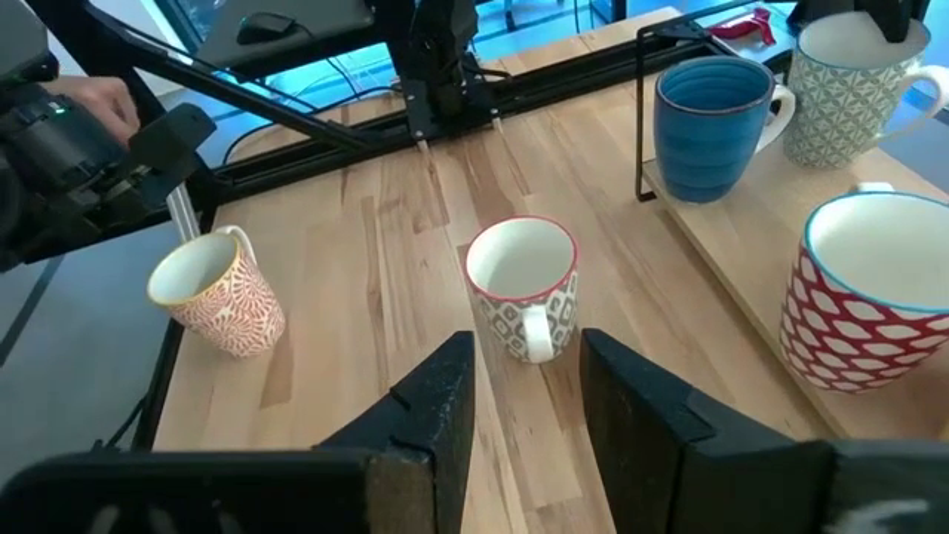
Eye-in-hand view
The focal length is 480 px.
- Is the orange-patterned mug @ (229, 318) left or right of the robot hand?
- For the orange-patterned mug @ (229, 318), it's left.
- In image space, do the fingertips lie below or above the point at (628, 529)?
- The fingertips appear above the point at (628, 529) in the image.
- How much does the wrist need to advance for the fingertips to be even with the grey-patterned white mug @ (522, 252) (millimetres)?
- Around 278 mm forward.
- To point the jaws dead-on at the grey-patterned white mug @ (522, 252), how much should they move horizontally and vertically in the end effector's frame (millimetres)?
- Shift 21 mm right and 71 mm down.
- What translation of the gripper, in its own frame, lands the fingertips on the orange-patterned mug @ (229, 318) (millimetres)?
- Move 240 mm left, 138 mm down and 292 mm forward.
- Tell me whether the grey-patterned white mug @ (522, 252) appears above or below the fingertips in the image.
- The grey-patterned white mug @ (522, 252) appears above the fingertips in the image.
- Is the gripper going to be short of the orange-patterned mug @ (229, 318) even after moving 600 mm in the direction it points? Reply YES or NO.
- NO
